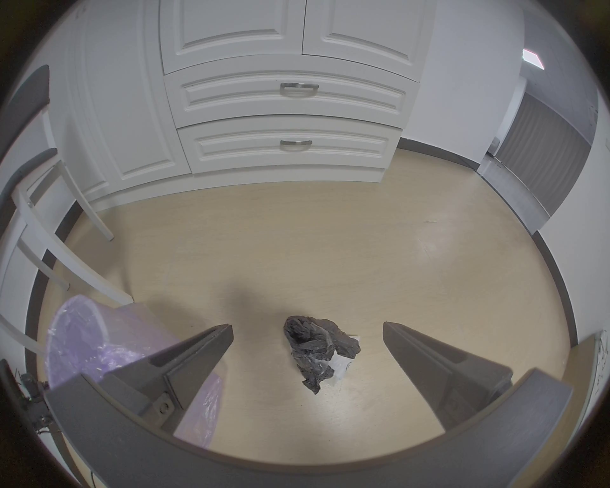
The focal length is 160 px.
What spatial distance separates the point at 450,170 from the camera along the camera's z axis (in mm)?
1013

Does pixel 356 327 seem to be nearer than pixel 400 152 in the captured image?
Yes

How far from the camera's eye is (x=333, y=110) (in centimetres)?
42.5

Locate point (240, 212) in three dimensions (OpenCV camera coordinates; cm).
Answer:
(-21.6, -10.9, 53.2)

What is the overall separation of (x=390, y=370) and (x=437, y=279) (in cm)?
31.3

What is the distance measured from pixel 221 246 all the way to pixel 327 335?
387 mm

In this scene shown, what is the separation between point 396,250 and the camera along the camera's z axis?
47.4 cm

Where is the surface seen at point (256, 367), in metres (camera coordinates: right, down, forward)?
(-0.096, 0.247, 0.275)

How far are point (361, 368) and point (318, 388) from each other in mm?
130

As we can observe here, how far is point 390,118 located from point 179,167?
2.592 ft

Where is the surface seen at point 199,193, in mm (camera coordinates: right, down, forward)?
(-432, -205, 586)

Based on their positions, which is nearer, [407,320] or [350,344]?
[350,344]

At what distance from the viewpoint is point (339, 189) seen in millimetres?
639

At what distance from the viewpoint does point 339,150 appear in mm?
550

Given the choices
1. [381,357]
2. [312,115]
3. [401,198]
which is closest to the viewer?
[381,357]

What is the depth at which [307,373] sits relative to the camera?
21.4cm

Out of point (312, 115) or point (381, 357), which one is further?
point (312, 115)

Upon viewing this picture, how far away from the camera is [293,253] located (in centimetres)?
44.6

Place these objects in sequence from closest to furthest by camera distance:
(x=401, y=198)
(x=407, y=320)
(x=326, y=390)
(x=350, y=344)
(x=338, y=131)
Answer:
(x=350, y=344), (x=326, y=390), (x=407, y=320), (x=338, y=131), (x=401, y=198)

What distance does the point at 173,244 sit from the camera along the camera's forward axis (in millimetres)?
433

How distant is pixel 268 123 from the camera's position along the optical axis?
1.452 feet

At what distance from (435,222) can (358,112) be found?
0.520m

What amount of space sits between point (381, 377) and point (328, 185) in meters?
0.648
